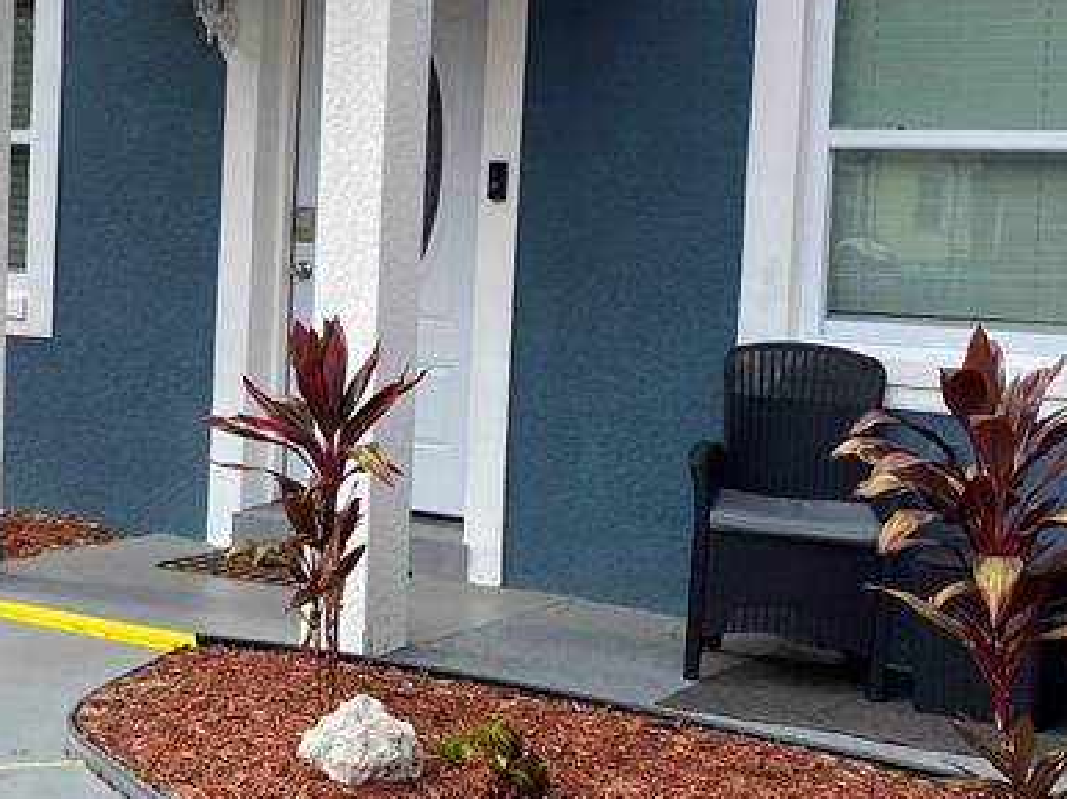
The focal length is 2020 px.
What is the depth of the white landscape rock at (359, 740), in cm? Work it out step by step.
Edge pixels: (296, 748), (422, 748)
True size ≈ 29.3 cm
Size in the image = 422 - 296 = 126 px
Depth = focal length * true size / size in the image = 2020 * 29.3 / 126 = 469.7 cm
